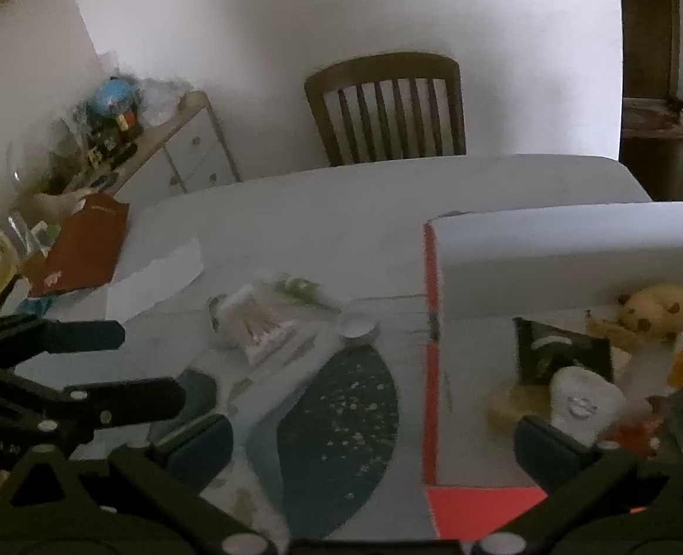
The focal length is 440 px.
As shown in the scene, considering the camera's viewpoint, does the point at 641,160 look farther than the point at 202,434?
Yes

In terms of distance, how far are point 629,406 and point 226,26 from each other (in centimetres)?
135.7

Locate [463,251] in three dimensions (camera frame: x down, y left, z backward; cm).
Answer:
(-2.1, -9.6, -33.9)

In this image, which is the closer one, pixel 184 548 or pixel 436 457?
pixel 184 548

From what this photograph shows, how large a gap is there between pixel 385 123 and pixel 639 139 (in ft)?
5.74

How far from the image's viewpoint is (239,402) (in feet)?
1.26

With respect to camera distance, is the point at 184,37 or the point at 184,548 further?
the point at 184,37

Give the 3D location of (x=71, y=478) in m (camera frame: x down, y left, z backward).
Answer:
(0.036, 0.052, -0.064)

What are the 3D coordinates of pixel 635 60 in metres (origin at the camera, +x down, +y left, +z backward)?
(-1.507, -1.884, -2.151)

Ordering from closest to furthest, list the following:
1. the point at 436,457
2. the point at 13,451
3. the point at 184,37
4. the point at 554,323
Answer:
the point at 13,451 → the point at 436,457 → the point at 554,323 → the point at 184,37

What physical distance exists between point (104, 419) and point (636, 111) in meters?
3.08

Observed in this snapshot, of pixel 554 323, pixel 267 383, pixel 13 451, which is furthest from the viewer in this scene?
pixel 267 383

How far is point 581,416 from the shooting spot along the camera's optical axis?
232mm

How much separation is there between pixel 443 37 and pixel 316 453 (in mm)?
1156

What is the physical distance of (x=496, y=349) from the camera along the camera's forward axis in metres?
0.35

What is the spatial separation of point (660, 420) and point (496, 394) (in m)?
0.13

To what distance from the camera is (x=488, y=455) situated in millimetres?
281

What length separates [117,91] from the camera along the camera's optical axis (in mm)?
1192

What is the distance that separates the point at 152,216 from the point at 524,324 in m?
0.69

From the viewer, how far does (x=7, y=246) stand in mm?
699

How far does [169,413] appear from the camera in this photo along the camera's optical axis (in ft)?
0.56

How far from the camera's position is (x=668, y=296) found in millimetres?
281

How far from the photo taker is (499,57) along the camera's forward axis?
3.550ft
